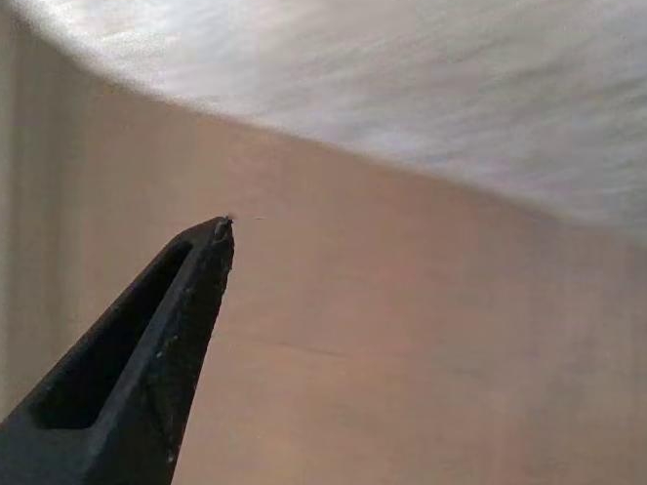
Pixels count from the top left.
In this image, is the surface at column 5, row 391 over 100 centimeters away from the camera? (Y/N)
N.
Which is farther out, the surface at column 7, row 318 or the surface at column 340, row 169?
surface at column 7, row 318
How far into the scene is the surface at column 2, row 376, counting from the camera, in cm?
57.1
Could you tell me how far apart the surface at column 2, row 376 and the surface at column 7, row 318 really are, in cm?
4.9
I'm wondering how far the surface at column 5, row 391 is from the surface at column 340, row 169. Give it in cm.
39.5
